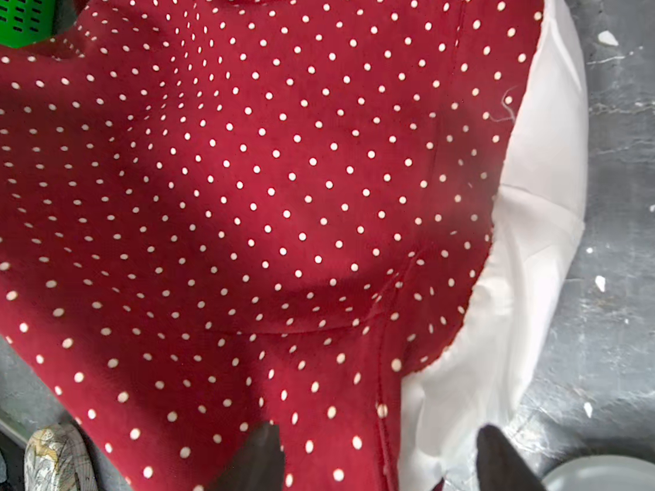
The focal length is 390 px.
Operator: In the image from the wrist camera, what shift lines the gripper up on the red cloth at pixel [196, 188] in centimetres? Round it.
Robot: Adjust 10 centimetres to the left and 0 centimetres up.
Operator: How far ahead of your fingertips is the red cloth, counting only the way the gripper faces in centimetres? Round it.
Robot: Around 14 centimetres to go.
